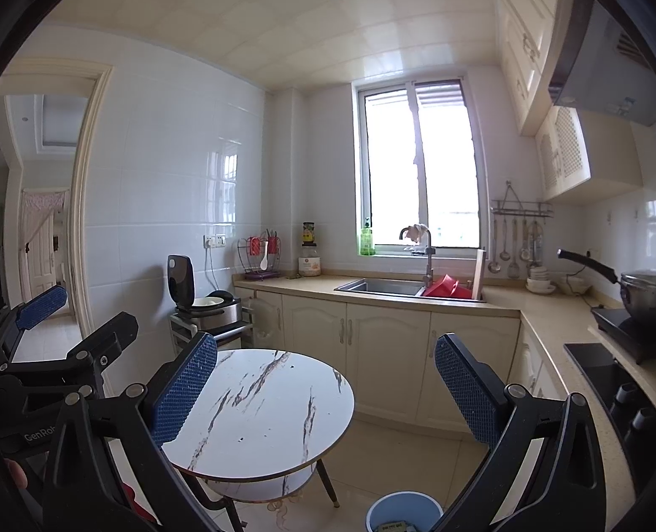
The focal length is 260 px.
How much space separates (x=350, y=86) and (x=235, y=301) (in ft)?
5.688

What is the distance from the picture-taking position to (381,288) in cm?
157.0

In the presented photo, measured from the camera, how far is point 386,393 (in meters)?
1.194

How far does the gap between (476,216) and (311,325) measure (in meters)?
1.192

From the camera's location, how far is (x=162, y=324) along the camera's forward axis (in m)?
1.190

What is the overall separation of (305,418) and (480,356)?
0.852 meters

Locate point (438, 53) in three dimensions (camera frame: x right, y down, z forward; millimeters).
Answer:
(735, -1390, 1160)

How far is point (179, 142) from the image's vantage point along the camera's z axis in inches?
48.23

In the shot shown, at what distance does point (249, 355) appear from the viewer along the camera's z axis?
2.533ft

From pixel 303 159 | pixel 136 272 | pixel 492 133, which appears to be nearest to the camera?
pixel 136 272

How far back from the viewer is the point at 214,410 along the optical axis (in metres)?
0.479

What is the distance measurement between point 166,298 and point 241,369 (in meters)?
0.839

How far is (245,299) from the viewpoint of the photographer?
160.7cm

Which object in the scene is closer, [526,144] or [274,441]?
[274,441]

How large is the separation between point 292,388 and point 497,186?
1.490m

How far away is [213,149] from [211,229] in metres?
0.525

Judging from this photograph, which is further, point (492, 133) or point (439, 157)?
point (439, 157)

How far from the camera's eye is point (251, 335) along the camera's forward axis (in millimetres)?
1459

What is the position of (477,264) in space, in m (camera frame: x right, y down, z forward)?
(0.737, -0.006, 1.137)

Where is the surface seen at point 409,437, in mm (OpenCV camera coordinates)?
(436, 913, 1117)

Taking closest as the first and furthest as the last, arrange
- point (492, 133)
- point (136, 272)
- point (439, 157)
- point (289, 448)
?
point (289, 448), point (136, 272), point (492, 133), point (439, 157)

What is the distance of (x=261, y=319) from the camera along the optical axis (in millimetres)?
1554
